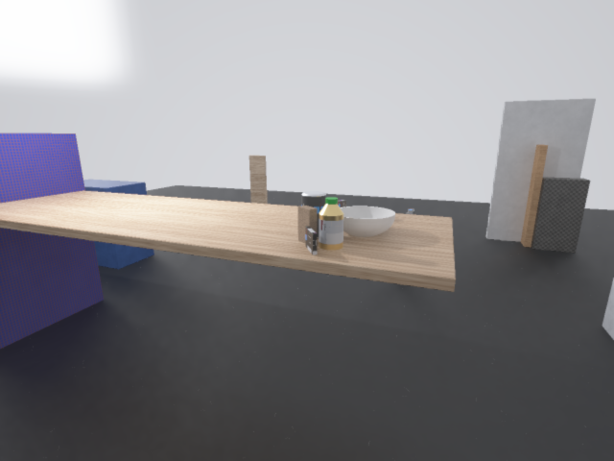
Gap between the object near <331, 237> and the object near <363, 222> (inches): 1.7
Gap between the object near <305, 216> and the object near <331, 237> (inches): 0.4
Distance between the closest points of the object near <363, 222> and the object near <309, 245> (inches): 4.3
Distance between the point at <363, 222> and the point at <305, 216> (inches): 6.0
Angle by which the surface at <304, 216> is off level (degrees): 90
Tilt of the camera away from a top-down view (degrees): 75
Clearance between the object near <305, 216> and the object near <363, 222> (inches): 3.3
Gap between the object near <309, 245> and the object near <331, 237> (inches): 0.8
